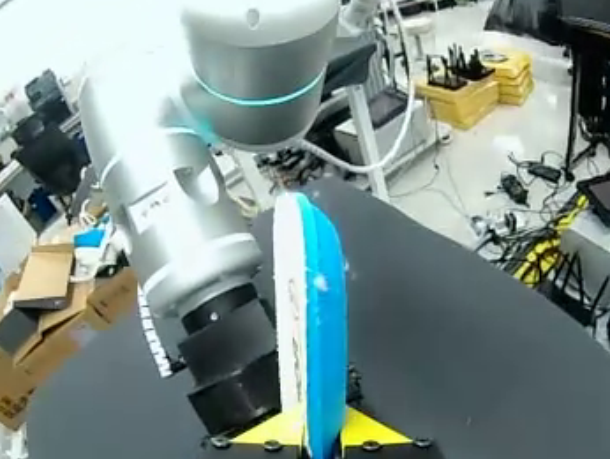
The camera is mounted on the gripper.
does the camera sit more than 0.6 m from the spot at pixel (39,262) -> Yes
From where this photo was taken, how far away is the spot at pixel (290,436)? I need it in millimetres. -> 85 mm
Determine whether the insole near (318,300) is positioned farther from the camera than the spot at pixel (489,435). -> No
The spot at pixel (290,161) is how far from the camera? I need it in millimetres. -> 2016 mm
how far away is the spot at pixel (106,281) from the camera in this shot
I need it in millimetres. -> 1077 mm
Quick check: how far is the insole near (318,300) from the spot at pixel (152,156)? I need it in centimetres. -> 21.4 cm
